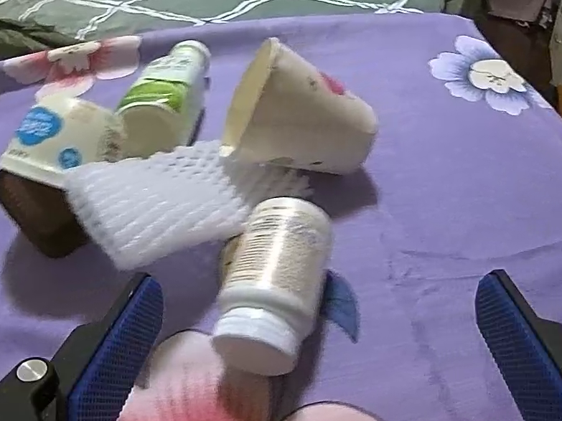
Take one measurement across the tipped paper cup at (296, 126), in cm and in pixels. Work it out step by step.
Actual size: about 6.4 cm
Edges: (271, 164), (329, 79)
Size in pixels = sqrt((329 - 271)^2 + (164 - 79)^2) = 103 px
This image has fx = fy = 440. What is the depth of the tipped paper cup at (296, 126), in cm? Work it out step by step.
Distance = focal length * actual size / size in pixels = 440 * 6.4 / 103 = 27.3 cm
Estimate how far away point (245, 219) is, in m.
0.25
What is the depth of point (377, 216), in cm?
28.4
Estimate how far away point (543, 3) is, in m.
2.51
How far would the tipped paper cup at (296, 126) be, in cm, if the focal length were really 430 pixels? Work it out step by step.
Distance = focal length * actual size / size in pixels = 430 * 6.4 / 103 = 26.7 cm
